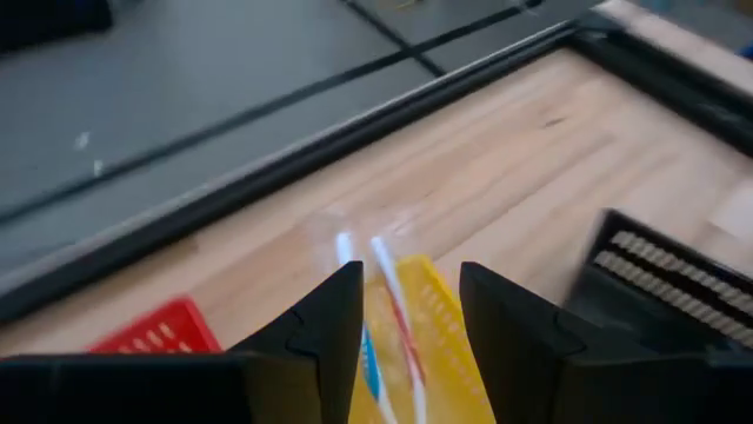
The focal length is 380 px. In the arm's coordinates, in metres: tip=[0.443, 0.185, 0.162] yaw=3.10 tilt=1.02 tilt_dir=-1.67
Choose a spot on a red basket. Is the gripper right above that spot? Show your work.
Red basket: at (159, 330)
Going straight down, the gripper lands at: (377, 392)
Gap right in the image ≈ -0.122 m
Gap up in the image ≈ 0.028 m
Image right, in the arm's axes = (cos(yaw), sin(yaw)) = (cos(3.10), sin(3.10)) = (-0.999, 0.042)
Image up, in the arm's axes = (-sin(yaw), cos(yaw)) = (-0.042, -0.999)
Move = gap right × image right + gap up × image up = -0.122 × (-0.999, 0.042) + 0.028 × (-0.042, -0.999) = (0.121, -0.033) m
Goal = tip + move = (0.443, 0.185) + (0.121, -0.033) = (0.564, 0.152) m
Length of the move = √(0.121² + (-0.033)²) = 0.125 m
Lined up (within 0.02 m)? 0.125 ≥ 0.02, so no
